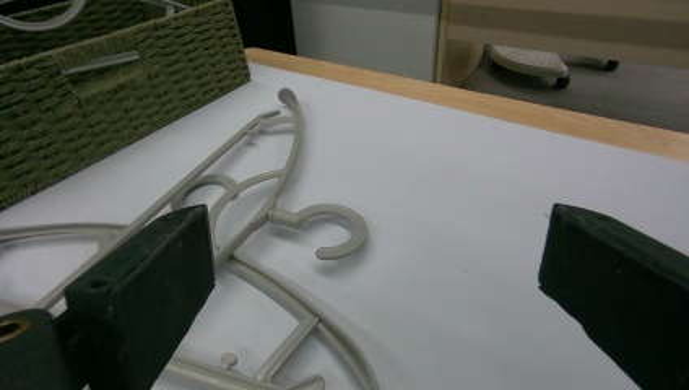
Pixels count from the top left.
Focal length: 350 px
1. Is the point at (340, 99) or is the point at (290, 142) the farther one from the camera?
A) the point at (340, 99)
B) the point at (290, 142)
A
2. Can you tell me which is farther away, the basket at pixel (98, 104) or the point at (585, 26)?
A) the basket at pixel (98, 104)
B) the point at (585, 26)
B
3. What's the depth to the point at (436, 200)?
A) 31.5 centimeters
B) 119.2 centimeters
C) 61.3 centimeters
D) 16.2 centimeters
A
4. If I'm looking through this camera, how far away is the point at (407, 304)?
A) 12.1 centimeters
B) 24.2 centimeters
B
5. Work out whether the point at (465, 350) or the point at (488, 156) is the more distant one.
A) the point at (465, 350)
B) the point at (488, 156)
B
